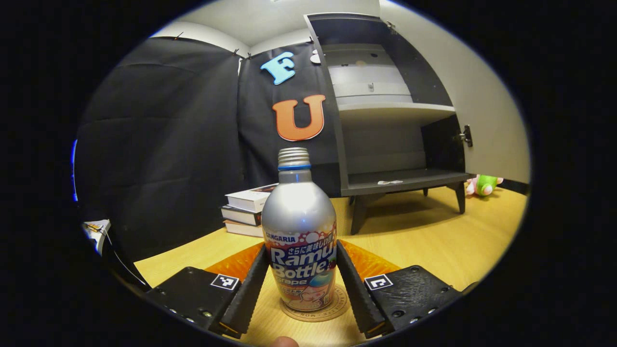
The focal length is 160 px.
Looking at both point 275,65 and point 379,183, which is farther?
point 275,65

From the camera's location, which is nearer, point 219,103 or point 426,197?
point 426,197

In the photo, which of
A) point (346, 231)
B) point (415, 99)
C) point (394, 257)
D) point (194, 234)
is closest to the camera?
point (394, 257)

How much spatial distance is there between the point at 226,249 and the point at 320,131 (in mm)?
676

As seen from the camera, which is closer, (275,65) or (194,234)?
(194,234)

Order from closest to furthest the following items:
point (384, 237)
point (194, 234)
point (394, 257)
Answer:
point (394, 257) < point (384, 237) < point (194, 234)

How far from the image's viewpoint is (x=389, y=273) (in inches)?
2.54

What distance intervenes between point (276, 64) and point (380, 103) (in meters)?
0.921

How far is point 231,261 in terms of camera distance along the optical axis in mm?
91

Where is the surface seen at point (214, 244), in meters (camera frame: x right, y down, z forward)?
(-0.235, 0.201, 0.303)

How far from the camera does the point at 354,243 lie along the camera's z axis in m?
0.286

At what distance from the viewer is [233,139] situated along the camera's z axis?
78.0 cm

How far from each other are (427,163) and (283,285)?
60.9 centimetres

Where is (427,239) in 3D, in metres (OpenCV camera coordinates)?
(0.259, 0.156, 0.226)

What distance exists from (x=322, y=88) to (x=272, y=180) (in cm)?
64.5

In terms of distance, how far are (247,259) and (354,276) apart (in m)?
0.081

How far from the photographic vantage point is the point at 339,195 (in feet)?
2.370

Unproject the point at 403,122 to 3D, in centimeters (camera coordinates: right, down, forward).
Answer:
(30.2, -18.7, 39.0)

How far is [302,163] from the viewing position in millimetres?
114

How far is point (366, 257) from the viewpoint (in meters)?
0.098

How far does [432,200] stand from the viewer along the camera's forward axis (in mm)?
413

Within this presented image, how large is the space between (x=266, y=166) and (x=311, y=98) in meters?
0.494

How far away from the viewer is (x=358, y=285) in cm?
6.3
